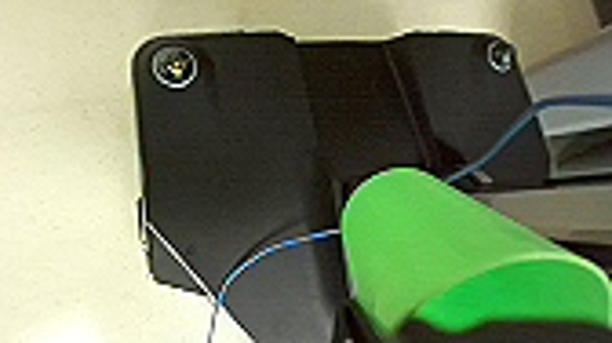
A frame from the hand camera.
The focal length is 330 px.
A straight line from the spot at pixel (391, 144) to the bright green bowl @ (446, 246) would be 42.8 cm long.
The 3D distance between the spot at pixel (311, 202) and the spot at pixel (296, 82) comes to 16.9 cm.
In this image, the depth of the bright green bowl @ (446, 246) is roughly 11.3 cm.
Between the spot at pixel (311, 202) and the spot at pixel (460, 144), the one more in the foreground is the spot at pixel (311, 202).
